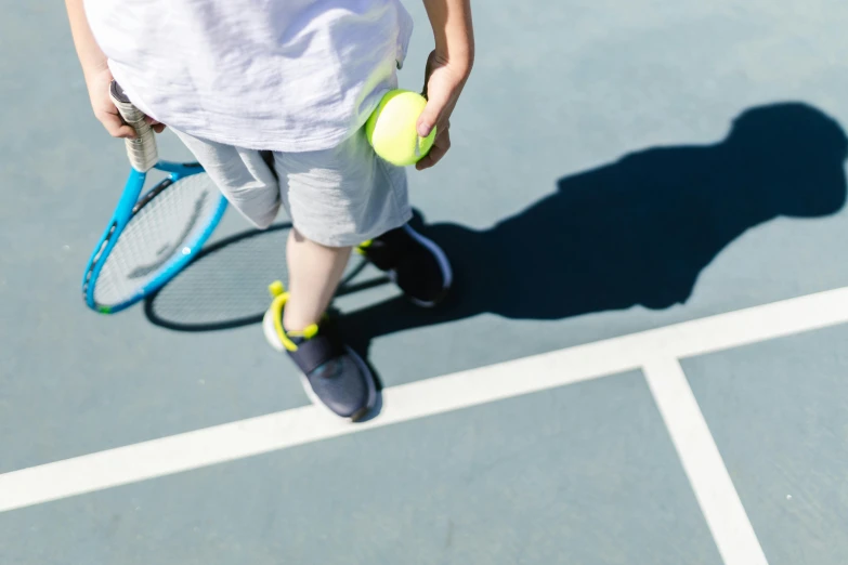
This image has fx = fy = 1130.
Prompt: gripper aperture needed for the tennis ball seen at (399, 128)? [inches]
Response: ~2.5 in

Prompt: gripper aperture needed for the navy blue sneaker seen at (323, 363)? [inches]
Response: ~2.7 in

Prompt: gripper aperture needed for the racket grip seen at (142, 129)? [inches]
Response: ~1.1 in

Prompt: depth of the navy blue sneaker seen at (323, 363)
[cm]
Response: ~134.0 cm

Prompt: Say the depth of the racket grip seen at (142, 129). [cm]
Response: ~110.7 cm

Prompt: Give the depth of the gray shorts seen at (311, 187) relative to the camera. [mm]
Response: ~1098 mm

